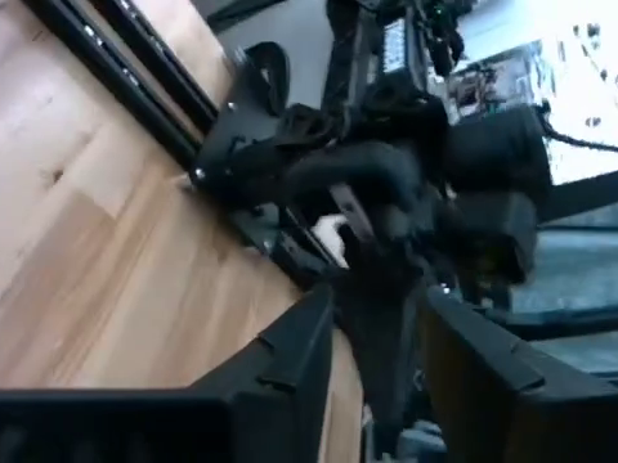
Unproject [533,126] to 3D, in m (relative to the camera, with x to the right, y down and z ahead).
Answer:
(0.149, -0.070, 0.264)

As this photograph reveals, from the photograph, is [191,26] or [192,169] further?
[191,26]

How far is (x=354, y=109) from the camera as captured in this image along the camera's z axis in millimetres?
356

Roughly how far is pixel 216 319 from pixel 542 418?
0.355m

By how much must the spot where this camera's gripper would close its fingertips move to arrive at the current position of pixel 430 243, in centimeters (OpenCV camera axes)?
(5.0, -1.3, 12.5)

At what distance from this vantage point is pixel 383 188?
0.674 ft

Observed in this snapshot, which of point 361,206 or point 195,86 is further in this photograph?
point 195,86

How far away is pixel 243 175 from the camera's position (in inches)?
15.47

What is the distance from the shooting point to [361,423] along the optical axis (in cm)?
57.8

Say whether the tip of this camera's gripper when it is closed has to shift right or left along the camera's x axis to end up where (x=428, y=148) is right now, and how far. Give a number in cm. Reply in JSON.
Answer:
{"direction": "right", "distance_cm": 7.2}

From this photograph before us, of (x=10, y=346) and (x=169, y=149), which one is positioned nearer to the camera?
(x=10, y=346)

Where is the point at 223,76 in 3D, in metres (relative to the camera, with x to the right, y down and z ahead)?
(-0.092, -0.168, 0.462)

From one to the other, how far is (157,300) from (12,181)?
0.124 m

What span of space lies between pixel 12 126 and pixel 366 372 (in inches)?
10.10

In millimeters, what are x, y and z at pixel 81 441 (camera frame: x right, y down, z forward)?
(-19, 17, 36)

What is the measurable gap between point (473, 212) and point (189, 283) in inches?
9.40

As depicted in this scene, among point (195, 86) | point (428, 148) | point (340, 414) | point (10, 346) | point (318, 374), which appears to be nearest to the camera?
point (318, 374)

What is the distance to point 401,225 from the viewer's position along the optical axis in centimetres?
21.8

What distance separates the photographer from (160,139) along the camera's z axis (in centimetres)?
36.8

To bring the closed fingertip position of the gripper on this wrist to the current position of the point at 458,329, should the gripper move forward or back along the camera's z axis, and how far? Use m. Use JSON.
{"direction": "back", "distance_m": 0.033}

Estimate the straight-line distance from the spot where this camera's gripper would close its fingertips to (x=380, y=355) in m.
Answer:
0.113

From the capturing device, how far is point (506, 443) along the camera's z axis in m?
0.059

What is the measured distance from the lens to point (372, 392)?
0.661 feet

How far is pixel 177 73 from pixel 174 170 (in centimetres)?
8.5

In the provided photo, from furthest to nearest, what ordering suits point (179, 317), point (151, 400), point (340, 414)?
point (340, 414), point (179, 317), point (151, 400)

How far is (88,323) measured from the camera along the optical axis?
28.2cm

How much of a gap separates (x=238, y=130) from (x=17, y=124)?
0.640 ft
